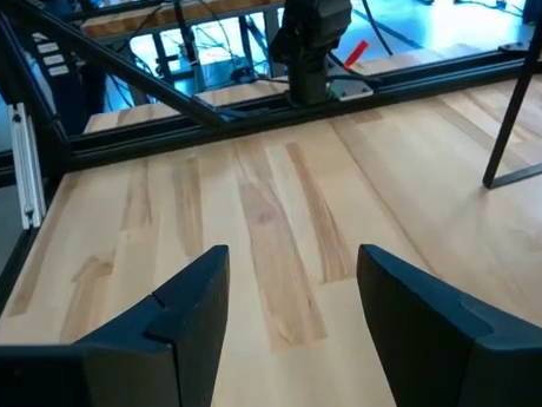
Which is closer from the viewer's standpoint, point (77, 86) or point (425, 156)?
point (425, 156)

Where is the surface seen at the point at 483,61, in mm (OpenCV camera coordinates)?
(331, -220, 590)

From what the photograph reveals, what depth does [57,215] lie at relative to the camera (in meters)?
0.44

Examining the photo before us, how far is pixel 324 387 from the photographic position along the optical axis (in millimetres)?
251

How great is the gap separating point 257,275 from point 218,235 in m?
0.07

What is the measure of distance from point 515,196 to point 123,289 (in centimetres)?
37.7

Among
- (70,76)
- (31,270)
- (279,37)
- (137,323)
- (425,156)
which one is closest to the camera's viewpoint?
(137,323)

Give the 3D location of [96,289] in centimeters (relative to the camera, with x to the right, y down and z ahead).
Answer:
(-15.9, 7.8, 34.3)

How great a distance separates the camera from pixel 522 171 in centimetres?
39.1

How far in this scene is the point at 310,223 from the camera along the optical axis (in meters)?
0.38

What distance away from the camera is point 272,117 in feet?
1.73

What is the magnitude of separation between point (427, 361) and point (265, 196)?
0.35 m

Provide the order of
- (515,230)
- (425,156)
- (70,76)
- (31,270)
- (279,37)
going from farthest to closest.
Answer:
(70,76) → (279,37) → (425,156) → (31,270) → (515,230)

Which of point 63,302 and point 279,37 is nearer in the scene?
point 63,302

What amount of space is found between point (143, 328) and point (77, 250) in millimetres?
373

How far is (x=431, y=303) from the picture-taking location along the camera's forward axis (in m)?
0.07

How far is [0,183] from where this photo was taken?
504 millimetres

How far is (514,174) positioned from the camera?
0.39m

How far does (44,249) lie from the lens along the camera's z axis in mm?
396

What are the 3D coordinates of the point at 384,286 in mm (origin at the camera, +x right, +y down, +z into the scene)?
(27, 20, 92)

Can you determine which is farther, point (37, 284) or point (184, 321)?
point (37, 284)

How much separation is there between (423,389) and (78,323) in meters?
0.31

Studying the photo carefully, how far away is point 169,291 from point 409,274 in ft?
0.17
